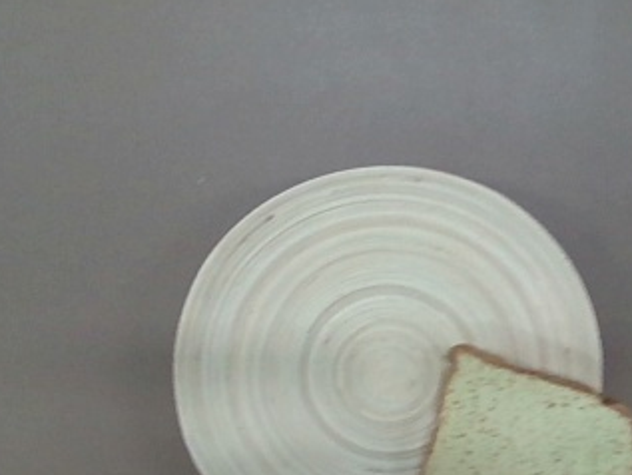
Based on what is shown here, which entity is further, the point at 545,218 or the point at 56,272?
the point at 56,272

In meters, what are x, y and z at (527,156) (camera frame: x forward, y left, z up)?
(0.544, -0.149, 0.056)

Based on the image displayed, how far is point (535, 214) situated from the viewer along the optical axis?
0.547 metres

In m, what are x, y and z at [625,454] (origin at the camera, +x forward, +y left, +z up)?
(0.489, -0.207, -0.144)

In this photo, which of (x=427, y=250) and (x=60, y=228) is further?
(x=60, y=228)

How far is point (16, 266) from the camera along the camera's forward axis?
0.584m

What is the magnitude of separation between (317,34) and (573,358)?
283mm

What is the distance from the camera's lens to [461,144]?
0.548m

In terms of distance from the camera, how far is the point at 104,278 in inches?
22.81

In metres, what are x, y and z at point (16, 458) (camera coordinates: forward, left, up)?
(0.596, 0.230, -0.170)

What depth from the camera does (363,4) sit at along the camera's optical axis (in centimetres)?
54.6

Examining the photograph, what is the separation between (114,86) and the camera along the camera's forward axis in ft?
1.859

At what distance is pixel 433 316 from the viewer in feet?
1.797

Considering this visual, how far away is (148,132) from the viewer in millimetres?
567

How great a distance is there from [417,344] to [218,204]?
0.175 meters

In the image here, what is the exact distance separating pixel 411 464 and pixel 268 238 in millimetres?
197

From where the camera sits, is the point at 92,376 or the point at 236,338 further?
the point at 92,376

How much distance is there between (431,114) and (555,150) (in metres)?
0.090

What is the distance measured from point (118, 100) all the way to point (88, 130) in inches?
1.19

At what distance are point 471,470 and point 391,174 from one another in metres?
0.213

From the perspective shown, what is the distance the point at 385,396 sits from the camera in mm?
559
